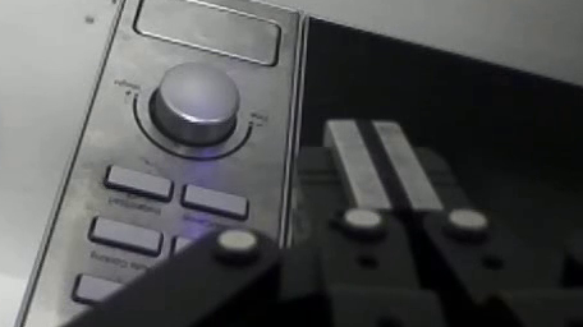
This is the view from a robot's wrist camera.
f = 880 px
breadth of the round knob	3.2 centimeters
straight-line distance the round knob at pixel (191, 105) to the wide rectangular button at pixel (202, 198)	3.5 centimeters
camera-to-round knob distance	31.5 centimeters
